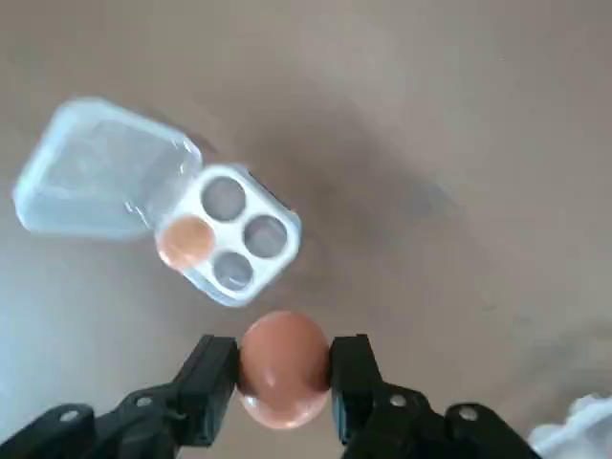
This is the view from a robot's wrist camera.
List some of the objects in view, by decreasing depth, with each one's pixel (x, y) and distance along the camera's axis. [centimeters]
- clear plastic egg carton: [255, 236], 33.2 cm
- white plastic object: [99, 168], 26.4 cm

